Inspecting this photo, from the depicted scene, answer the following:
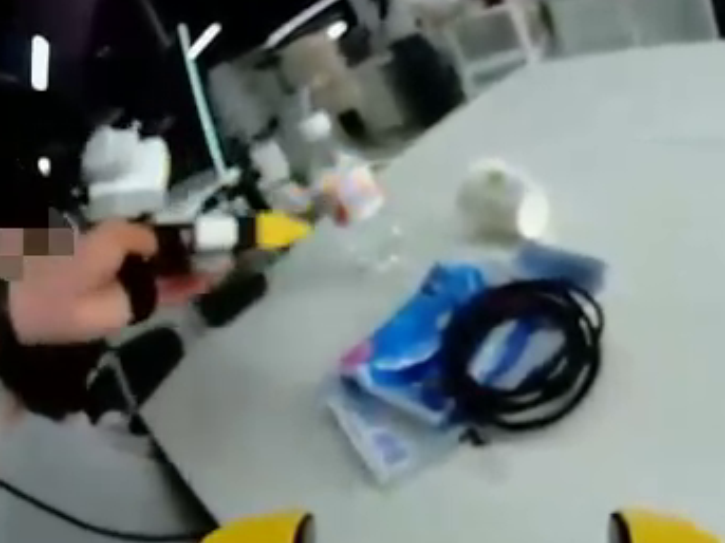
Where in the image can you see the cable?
[514, 345]

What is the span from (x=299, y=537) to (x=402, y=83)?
3.92m

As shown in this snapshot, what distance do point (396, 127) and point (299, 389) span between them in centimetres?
409.4

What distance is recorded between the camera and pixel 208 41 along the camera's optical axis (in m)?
4.60

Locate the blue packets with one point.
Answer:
(400,339)

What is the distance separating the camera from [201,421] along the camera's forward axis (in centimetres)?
42.3

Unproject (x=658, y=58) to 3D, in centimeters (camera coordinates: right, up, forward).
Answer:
(56.5, 45.6, 68.7)

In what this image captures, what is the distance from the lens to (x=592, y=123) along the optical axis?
1.766 ft

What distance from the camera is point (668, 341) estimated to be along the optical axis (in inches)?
8.77

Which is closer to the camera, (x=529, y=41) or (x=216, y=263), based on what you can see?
(x=216, y=263)

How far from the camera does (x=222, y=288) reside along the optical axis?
0.61 m

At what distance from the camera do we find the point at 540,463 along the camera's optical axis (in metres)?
0.21

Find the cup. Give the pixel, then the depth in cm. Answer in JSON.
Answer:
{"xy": [497, 201], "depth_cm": 37.7}

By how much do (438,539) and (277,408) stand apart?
20.4 centimetres

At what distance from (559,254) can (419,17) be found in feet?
11.33

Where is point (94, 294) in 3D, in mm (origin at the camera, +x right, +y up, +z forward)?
(-201, -12, 290)

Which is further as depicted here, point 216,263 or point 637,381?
point 216,263

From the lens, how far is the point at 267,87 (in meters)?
4.81

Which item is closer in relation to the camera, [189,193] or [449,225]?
[449,225]

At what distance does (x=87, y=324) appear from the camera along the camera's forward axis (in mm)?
284
